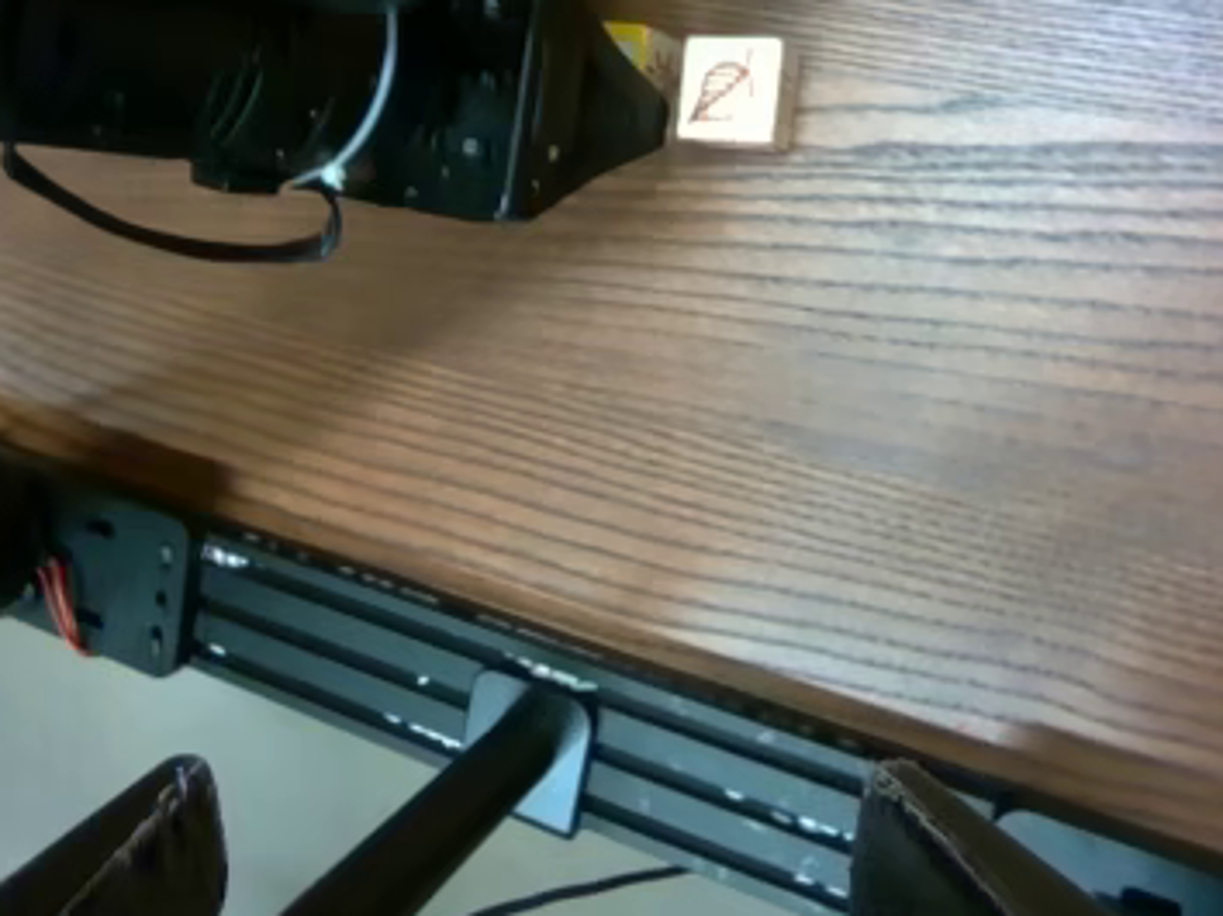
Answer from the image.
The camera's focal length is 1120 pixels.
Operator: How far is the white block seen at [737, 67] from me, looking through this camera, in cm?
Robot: Around 33.2 cm
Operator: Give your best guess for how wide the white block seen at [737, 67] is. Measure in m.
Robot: Around 0.033 m
